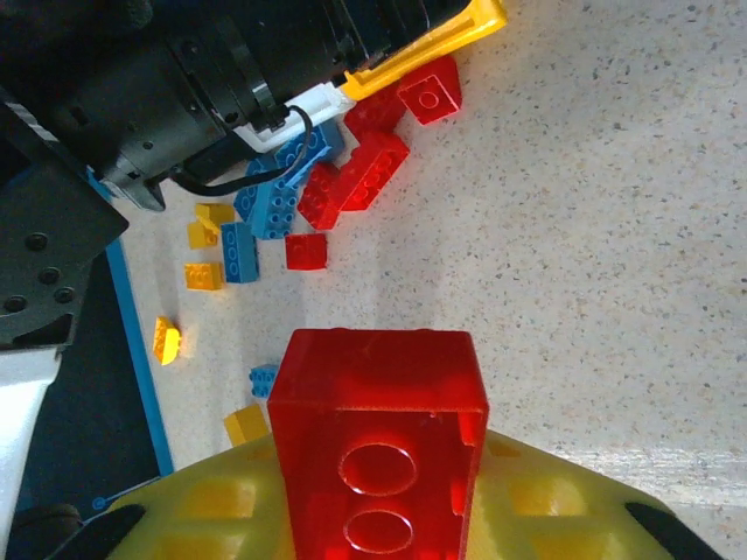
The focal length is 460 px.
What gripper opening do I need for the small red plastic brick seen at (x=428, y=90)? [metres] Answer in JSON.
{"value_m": 0.038}

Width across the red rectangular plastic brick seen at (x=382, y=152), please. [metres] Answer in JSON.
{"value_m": 0.034}

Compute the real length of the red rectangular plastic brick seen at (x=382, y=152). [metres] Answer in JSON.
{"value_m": 0.066}

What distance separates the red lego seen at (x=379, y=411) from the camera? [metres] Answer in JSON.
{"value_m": 0.071}

